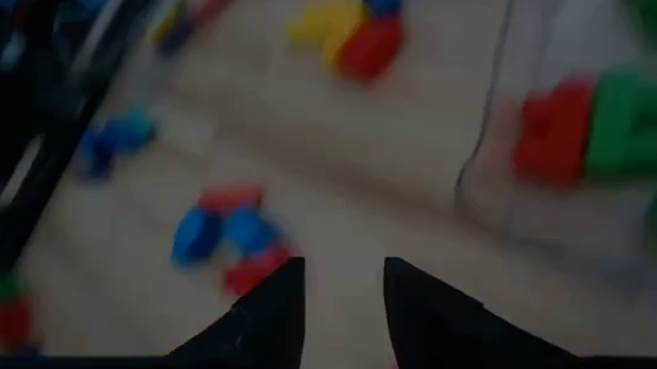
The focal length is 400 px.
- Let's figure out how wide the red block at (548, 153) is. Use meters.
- 0.04 m wide.
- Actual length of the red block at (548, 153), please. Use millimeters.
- 64 mm.
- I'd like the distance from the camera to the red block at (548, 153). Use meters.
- That's 0.25 m.
